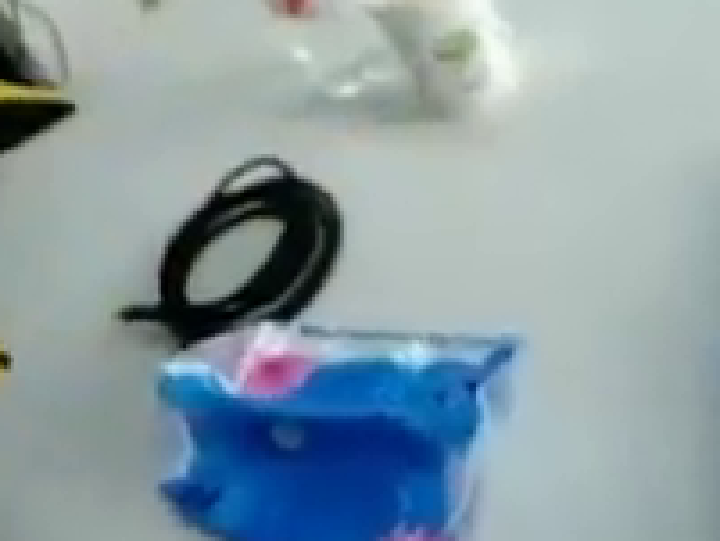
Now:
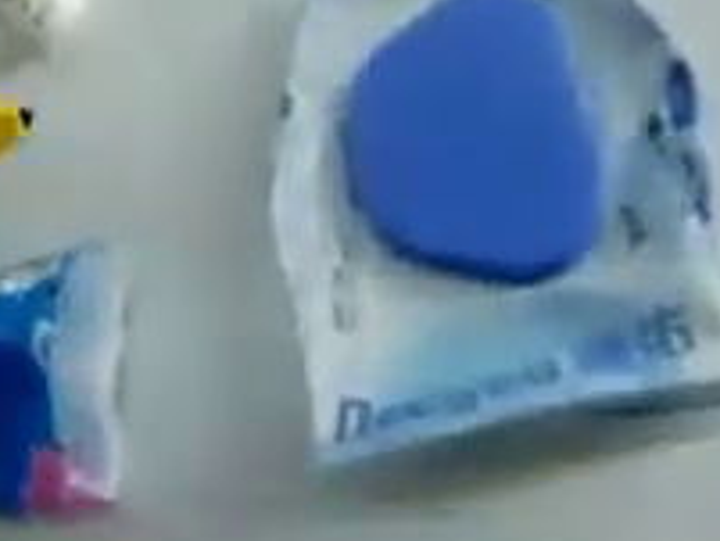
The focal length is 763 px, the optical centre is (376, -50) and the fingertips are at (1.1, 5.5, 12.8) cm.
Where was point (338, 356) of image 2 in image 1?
out of view
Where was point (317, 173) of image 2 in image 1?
out of view
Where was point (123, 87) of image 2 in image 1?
[552, 176]
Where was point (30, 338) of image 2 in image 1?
[430, 419]
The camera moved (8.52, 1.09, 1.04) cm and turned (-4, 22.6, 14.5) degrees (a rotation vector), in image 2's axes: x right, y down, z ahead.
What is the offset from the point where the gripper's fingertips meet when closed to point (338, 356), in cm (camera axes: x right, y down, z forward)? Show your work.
Match in image 1: out of view, so can't triangulate
Depth by eye ≈ 17.9 cm
Right of the camera ≈ -1.0 cm
Down from the camera ≈ 10.6 cm
Offset = (right, down, depth) - fingertips = (-1.0, 10.6, 17.9) - (1.1, 5.5, 12.8) = (-2.1, 5.1, 5.1) cm
Would the fingertips close on that exact spot? no
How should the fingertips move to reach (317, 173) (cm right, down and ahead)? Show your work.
Match in image 1: out of view, so can't triangulate
Depth by eye ≈ 23.3 cm
Right of the camera ≈ -1.9 cm
Down from the camera ≈ 7.0 cm
Offset = (right, down, depth) - fingertips = (-1.9, 7.0, 23.3) - (1.1, 5.5, 12.8) = (-3.0, 1.5, 10.5) cm
Would the fingertips close on that exact spot? no
